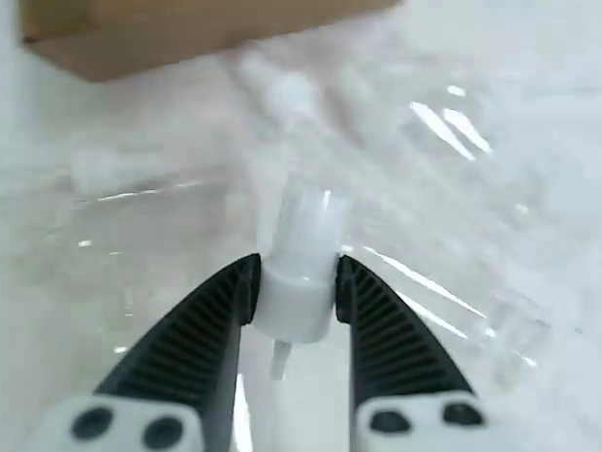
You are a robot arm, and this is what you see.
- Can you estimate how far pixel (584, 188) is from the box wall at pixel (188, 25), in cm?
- I get 19.4cm.
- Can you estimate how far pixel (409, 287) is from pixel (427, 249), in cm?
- I get 2.0cm.
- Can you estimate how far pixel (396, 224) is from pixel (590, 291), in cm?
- I get 9.4cm.
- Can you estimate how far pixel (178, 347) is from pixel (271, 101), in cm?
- I get 15.1cm.
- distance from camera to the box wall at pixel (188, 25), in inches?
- The depth is 7.6in.
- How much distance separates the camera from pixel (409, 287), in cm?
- Its depth is about 20.9cm.
